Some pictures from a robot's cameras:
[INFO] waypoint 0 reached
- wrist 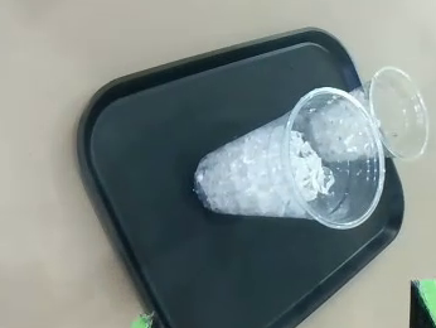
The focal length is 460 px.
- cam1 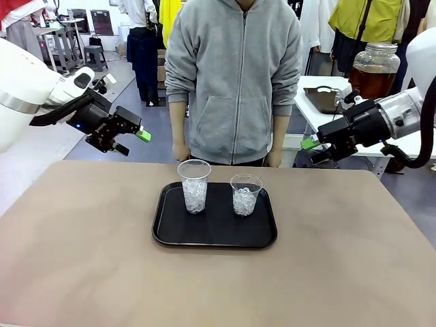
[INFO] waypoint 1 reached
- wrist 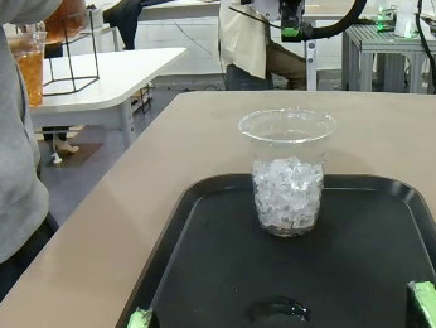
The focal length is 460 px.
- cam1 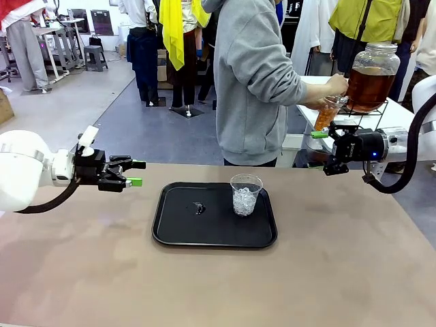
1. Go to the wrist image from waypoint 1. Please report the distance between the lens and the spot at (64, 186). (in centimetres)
260.7
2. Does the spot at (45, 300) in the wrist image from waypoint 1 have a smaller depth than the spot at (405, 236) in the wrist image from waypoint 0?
yes
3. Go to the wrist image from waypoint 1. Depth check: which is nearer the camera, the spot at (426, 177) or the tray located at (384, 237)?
tray located at (384, 237)
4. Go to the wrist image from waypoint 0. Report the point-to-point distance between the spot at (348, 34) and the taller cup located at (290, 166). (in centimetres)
34.7
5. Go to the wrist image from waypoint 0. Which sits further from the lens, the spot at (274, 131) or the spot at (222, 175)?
spot at (222, 175)
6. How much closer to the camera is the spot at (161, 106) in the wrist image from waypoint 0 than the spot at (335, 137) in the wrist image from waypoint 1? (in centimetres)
26.7
